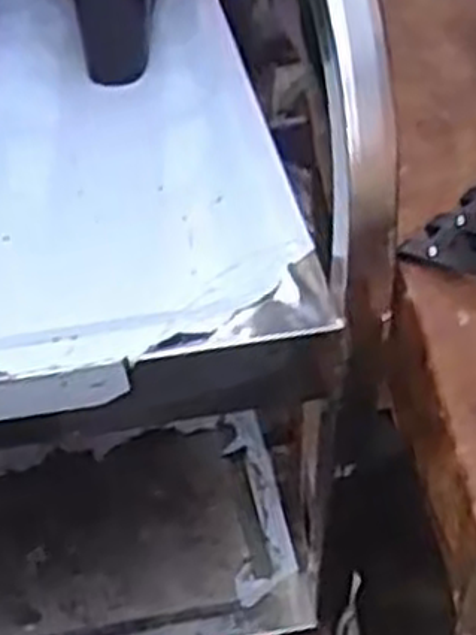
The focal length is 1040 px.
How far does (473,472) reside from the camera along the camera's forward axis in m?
0.484

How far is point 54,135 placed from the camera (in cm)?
65.9

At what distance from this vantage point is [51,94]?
0.684 m

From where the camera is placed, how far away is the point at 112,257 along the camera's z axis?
1.836 ft

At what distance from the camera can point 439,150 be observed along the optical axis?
67.1 centimetres

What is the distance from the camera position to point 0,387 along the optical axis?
0.491 meters

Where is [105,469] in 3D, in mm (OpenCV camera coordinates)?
(-104, 119, 801)

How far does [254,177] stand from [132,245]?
81mm

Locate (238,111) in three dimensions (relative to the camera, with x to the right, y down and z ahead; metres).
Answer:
(0.000, -0.121, 0.634)

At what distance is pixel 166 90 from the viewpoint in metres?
0.681

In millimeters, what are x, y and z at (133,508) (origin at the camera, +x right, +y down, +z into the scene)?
(-79, 145, 771)

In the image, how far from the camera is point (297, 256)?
54.0 cm

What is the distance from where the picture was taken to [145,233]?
22.47 inches

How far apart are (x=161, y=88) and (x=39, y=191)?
0.405 feet

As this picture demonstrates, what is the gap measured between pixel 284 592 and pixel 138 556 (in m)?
0.112

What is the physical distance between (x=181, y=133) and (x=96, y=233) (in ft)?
0.332

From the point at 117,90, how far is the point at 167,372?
25.4 cm

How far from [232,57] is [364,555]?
802 millimetres
